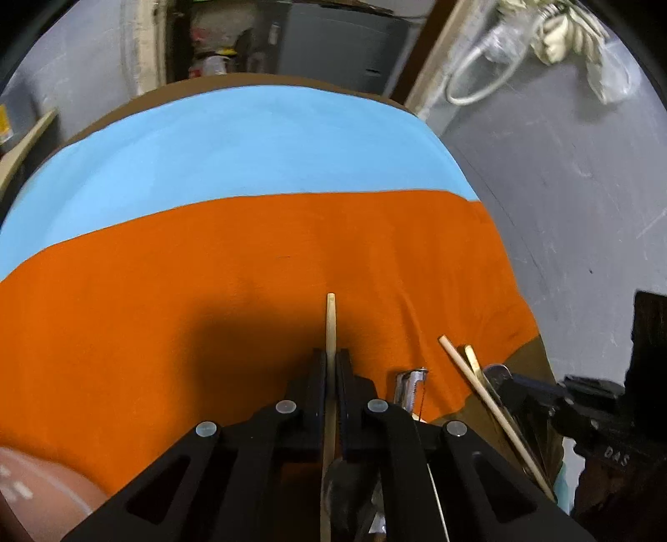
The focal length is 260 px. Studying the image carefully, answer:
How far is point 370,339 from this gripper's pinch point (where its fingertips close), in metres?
0.023

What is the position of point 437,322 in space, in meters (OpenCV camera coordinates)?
(0.067, 0.019, 0.148)

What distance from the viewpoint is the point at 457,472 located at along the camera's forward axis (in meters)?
0.049

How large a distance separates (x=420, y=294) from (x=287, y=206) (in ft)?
0.323

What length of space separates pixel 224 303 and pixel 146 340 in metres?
0.045

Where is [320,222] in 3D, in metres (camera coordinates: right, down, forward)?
(-0.005, -0.041, 0.151)

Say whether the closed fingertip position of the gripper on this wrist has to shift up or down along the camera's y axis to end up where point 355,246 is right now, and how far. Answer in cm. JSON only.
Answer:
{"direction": "up", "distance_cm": 6.1}

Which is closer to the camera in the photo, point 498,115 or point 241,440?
point 241,440

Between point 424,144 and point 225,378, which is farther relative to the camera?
point 424,144

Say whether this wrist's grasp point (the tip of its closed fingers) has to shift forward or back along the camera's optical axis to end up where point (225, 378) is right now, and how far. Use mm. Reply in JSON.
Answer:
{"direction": "back", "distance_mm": 25}

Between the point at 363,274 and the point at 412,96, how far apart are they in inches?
29.35

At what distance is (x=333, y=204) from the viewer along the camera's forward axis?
16.1 cm

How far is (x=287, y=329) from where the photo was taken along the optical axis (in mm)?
122

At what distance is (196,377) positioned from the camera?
0.333ft

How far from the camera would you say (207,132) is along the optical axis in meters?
0.155

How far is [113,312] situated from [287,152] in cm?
15.5

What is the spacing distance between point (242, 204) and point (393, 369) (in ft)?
0.416

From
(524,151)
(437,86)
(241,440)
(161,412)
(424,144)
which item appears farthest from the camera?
(437,86)

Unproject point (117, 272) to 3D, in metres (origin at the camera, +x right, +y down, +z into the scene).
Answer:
(-0.115, -0.010, 0.105)

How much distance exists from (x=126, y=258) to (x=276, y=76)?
254 millimetres

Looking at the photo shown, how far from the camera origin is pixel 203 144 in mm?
150

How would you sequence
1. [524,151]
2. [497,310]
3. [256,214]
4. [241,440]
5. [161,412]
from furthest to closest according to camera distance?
1. [524,151]
2. [497,310]
3. [256,214]
4. [161,412]
5. [241,440]

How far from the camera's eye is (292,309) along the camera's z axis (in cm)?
12.6

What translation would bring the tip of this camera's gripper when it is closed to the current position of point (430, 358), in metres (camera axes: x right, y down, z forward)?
(0.057, 0.004, 0.003)

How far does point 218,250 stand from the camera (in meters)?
0.126

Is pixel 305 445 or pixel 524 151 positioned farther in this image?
pixel 524 151

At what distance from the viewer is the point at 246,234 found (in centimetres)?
13.5
